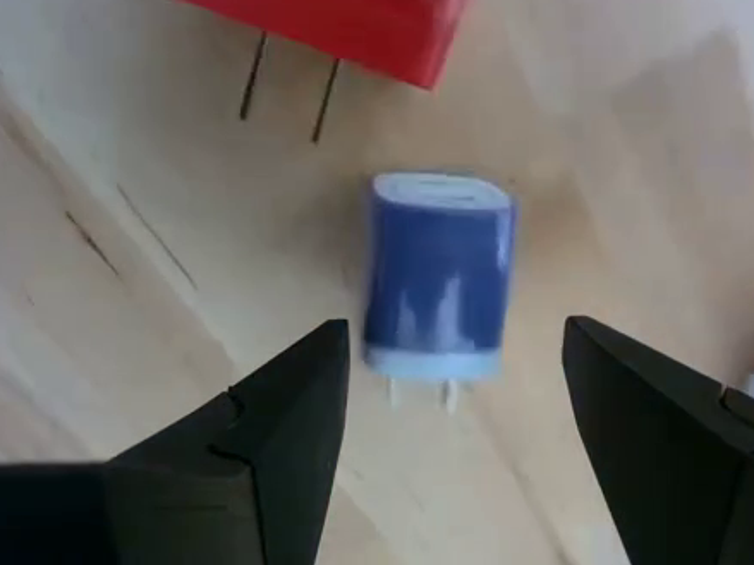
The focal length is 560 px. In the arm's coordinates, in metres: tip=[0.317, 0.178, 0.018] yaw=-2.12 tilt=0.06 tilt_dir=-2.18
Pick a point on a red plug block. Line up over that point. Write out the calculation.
Red plug block: pixel (320, 11)
Going straight down, the gripper lands at: (471, 349)
Error right in the picture ≈ -0.025 m
Error up in the picture ≈ 0.060 m
Picture right, in the arm's axes = (cos(yaw), sin(yaw)) = (cos(-2.12), sin(-2.12)) = (-0.522, -0.853)
Picture up, in the arm's axes = (-sin(yaw), cos(yaw)) = (0.853, -0.522)
Move = error right · picture right + error up · picture up = -0.025 · (-0.522, -0.853) + 0.060 · (0.853, -0.522) = (0.064, -0.010) m
New position = tip + move = (0.317, 0.178) + (0.064, -0.010) = (0.381, 0.168) m
Distance to move = √(0.064² + (-0.010)²) = 0.065 m
Lined up before moving (within 0.02 m)? 0.065 ≥ 0.02, so no
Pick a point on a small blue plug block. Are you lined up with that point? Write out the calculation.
Small blue plug block: pixel (440, 272)
Going straight down, the gripper lands at: (471, 349)
Error right in the picture ≈ -0.006 m
Error up in the picture ≈ 0.017 m
Picture right, in the arm's axes = (cos(yaw), sin(yaw)) = (cos(-2.12), sin(-2.12)) = (-0.522, -0.853)
Picture up, in the arm's axes = (-sin(yaw), cos(yaw)) = (0.853, -0.522)
Move = error right · picture right + error up · picture up = -0.006 · (-0.522, -0.853) + 0.017 · (0.853, -0.522) = (0.018, -0.004) m
New position = tip + move = (0.317, 0.178) + (0.018, -0.004) = (0.335, 0.174) m
Distance to move = √(0.018² + (-0.004)²) = 0.018 m
Lined up (within 0.02 m)? 0.018 < 0.02, so yes
